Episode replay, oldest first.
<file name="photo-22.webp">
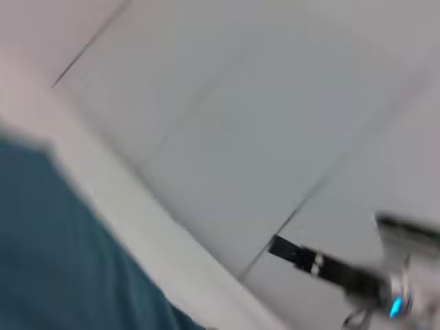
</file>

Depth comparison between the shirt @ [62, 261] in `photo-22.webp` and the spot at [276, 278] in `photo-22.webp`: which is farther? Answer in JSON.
{"result": "spot at [276, 278] in `photo-22.webp`"}
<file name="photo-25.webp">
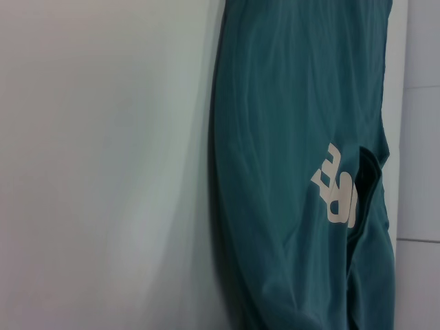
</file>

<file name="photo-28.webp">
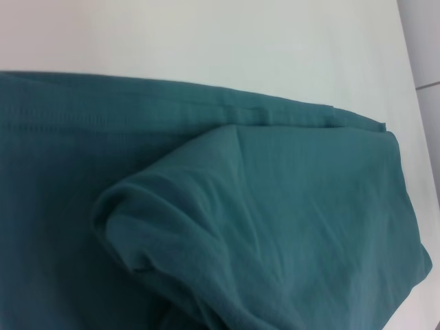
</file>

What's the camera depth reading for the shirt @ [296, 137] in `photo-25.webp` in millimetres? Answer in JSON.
{"result_mm": 274}
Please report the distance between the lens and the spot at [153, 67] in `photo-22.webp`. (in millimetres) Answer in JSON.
{"result_mm": 1145}
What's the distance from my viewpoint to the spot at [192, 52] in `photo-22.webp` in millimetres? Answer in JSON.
{"result_mm": 1117}
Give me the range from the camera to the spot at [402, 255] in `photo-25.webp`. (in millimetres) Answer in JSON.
{"result_mm": 914}
